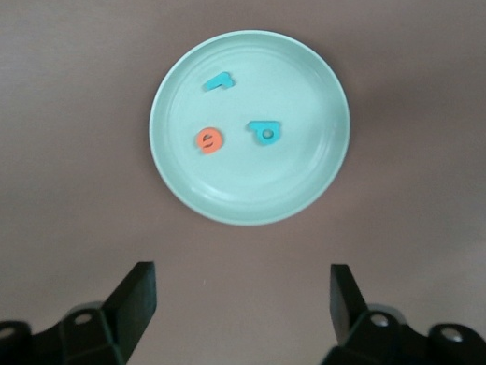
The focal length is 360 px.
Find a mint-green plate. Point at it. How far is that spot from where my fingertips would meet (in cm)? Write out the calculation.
Where the fingertips would meet: pixel (245, 277), depth ~ 16.4 cm
Mint-green plate: pixel (251, 182), depth ~ 39.6 cm
Ahead = object depth - fingertip depth = 39.6 - 16.4 = 23.2 cm
Right of the fingertips ~ -0.9 cm
Down from the fingertips ~ -2.0 cm
Distance = sqrt(ahead**2 + right**2 + down**2) = sqrt(23.2**2 + (-0.9)**2 + (-2.0)**2) = 23.3 cm
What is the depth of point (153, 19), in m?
0.34
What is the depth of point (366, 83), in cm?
38.7
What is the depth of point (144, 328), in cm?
14.0
